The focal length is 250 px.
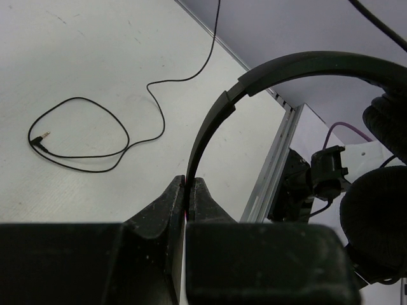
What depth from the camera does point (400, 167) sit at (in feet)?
0.557

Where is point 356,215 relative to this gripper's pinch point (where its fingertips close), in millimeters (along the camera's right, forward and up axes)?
(113, 19, -25)

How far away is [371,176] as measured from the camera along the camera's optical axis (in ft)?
0.579

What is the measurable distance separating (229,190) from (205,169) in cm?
6.3

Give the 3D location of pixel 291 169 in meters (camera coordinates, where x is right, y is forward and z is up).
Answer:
(0.215, 0.578, -0.034)

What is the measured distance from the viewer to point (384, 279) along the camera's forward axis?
16.2 cm

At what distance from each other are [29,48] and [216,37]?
0.421m

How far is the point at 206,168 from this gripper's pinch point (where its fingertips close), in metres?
0.321

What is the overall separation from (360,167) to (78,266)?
0.468 meters

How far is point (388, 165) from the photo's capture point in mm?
380

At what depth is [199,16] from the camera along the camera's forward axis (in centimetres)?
66.6

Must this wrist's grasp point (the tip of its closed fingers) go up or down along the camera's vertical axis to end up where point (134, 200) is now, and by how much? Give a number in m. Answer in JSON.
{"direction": "down", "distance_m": 0.052}

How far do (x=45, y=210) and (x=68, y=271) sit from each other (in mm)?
341

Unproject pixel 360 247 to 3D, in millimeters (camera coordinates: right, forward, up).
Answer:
(106, 162, -61)

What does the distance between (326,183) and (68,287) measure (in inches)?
19.41

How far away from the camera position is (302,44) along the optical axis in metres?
0.615

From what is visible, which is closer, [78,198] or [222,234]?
[222,234]

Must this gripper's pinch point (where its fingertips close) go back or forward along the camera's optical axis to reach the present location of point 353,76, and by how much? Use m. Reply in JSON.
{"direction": "back", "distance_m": 0.045}

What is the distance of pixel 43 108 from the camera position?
0.357m

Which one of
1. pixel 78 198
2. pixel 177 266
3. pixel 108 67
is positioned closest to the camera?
pixel 177 266

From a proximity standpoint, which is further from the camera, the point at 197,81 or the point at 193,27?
the point at 193,27

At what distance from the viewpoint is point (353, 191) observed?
0.579ft

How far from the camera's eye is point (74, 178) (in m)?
0.346

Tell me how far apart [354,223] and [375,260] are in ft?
0.078

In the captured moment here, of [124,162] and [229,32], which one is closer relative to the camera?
[124,162]

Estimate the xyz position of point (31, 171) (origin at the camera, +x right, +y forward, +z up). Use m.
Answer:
(-0.218, 0.322, -0.022)

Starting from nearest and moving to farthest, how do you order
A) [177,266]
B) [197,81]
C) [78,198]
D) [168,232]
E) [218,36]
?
[168,232], [177,266], [78,198], [197,81], [218,36]
